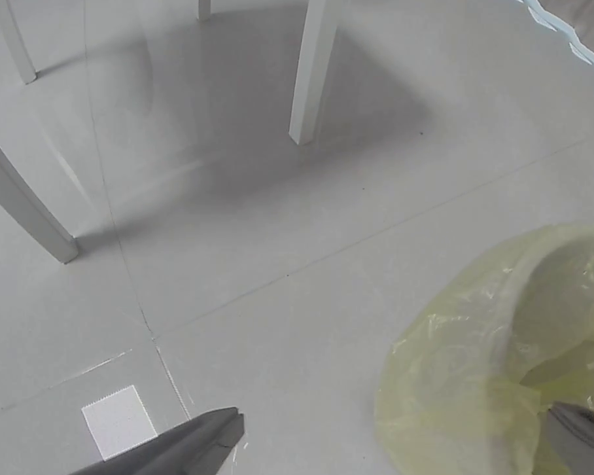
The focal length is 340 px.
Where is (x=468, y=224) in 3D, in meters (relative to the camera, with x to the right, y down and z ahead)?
(0.242, -0.020, 0.442)

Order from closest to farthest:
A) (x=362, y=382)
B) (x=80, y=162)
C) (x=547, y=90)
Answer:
1. (x=362, y=382)
2. (x=80, y=162)
3. (x=547, y=90)

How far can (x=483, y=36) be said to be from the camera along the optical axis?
0.74 metres

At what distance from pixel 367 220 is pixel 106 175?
0.34 m

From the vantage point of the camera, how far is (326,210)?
16.94 inches

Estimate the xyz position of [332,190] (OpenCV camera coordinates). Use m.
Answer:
(0.046, -0.062, 0.445)

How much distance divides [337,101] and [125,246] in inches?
14.64

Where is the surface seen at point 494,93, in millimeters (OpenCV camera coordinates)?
(405, -315, 609)

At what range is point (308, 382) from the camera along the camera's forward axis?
0.34m

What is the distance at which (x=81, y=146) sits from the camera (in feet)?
1.46

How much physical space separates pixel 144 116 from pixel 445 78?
549 mm

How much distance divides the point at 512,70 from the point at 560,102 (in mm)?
151

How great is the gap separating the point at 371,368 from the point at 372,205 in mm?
209

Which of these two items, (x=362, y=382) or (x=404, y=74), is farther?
(x=404, y=74)

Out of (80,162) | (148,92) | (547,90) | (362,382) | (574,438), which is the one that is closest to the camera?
(574,438)

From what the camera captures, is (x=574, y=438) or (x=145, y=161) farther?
(x=145, y=161)

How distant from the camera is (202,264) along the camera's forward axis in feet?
1.26

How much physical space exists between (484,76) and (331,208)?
20.68 inches

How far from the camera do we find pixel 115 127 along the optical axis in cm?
46.4

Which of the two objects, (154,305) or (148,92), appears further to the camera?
(148,92)

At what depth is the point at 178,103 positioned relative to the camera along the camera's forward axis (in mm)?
492

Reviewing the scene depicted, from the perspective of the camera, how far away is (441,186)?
467mm

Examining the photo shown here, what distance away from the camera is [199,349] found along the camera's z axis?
344 mm
